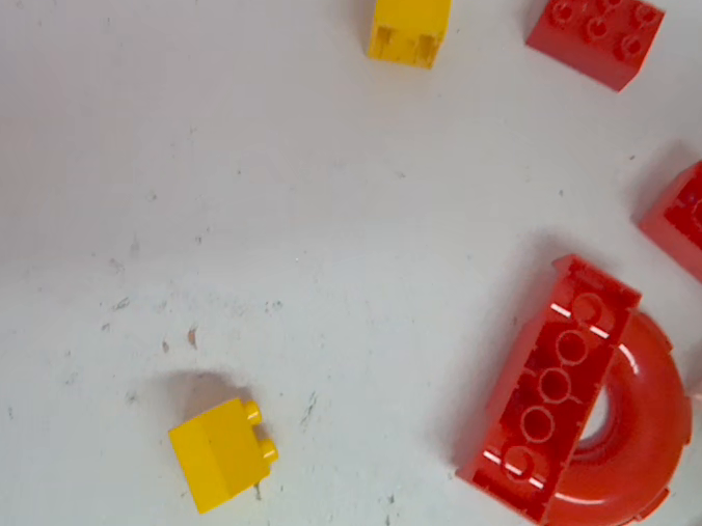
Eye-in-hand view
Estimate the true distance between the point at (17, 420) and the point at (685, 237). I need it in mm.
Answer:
292
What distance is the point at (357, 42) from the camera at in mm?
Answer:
330
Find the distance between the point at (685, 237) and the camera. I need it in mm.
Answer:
308
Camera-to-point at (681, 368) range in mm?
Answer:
316
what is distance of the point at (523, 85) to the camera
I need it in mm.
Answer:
332
